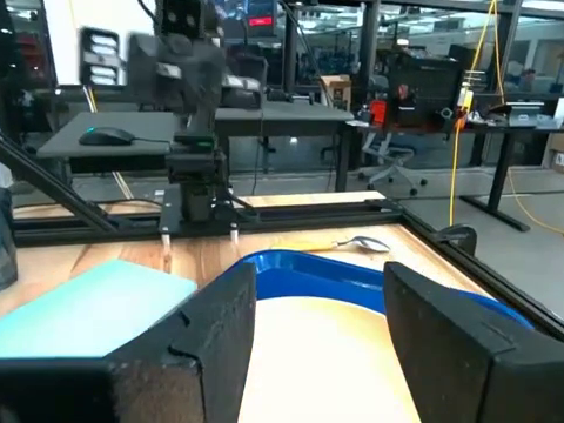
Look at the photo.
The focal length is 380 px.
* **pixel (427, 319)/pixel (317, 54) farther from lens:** Pixel (317, 54).
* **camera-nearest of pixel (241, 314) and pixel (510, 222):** Pixel (241, 314).
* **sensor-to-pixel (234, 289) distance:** 8.4 cm.
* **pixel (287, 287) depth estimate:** 48.9 cm.
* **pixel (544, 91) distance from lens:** 433.0 cm.
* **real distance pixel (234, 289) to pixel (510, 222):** 334.9 cm.
